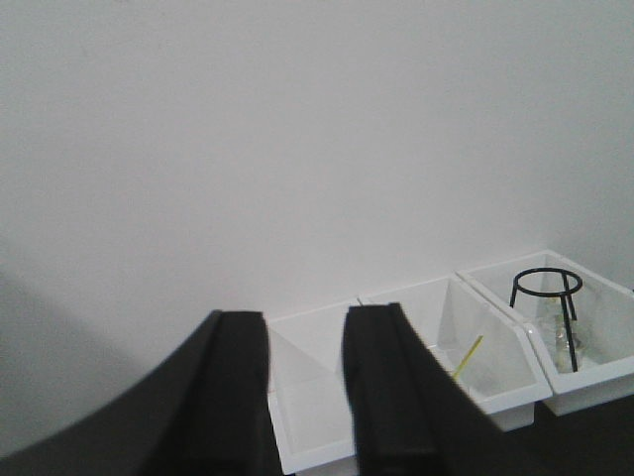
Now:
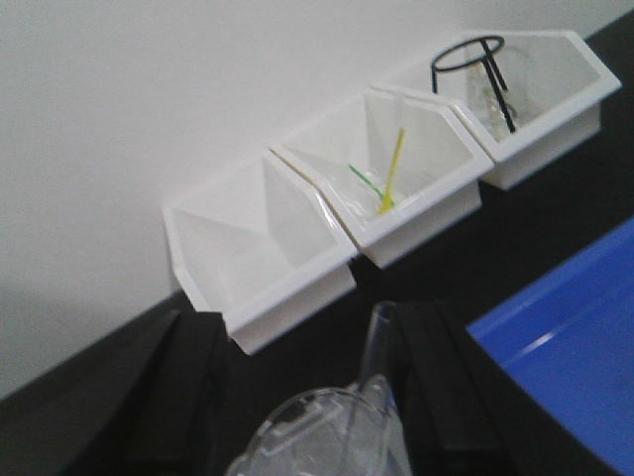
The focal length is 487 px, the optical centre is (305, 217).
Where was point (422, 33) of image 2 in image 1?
[511, 241]
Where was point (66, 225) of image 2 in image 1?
[178, 315]
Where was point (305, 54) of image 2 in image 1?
[409, 233]
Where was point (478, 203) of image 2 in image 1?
[531, 421]
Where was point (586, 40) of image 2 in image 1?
out of view
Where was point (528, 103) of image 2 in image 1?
[592, 335]
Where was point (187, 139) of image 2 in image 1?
[294, 274]
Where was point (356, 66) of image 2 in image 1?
[447, 253]
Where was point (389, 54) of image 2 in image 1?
[479, 251]
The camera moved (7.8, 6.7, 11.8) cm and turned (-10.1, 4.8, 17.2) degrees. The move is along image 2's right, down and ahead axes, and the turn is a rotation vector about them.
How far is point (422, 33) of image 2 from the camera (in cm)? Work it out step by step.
Match in image 1: (511, 241)
Lens distortion: small
With the camera's turn undone = (511, 241) rotated by (10.1, -4.8, -17.2) degrees = (453, 101)
Parallax in y = 101 - 33 = 68 px
Pixels from centre = 101 - 217 = -116 px
Depth = (focal length * move down - pixels from centre * move ahead) / parallax = (487 * 6.7 - (-116) * 11.8) / 68 = (3262.9 - (-1368.8)) / 68 = 4631.7 / 68 = 68.1 cm
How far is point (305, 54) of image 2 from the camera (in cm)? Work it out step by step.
Match in image 1: (409, 233)
Lens distortion: small
With the camera's turn undone = (409, 233) rotated by (10.1, -4.8, -17.2) degrees = (356, 123)
Parallax in y = 123 - 54 = 69 px
Pixels from centre = 123 - 217 = -94 px
Depth = (focal length * move down - pixels from centre * move ahead) / parallax = (487 * 6.7 - (-94) * 11.8) / 69 = (3262.9 - (-1109.2)) / 69 = 4372.1 / 69 = 63.4 cm
